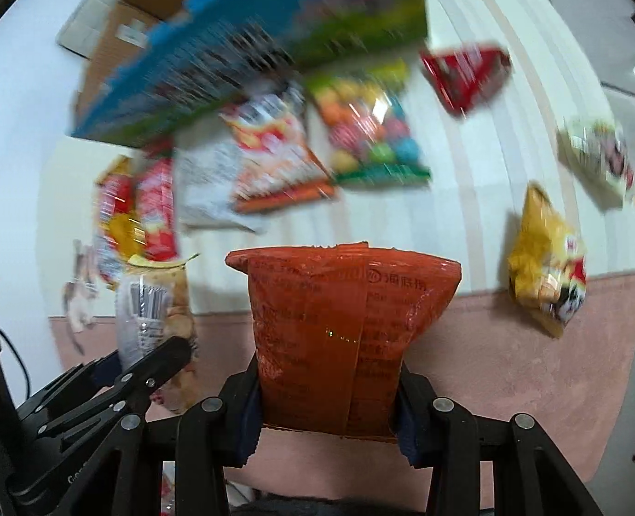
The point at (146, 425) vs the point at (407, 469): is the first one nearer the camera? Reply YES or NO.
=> YES
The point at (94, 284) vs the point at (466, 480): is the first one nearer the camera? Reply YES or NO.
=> NO
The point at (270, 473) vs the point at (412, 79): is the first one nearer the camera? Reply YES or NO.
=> NO
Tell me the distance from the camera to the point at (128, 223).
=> 12.1 in, roughly.
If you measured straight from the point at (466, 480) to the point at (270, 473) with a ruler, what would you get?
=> Straight line: 12.3 in.
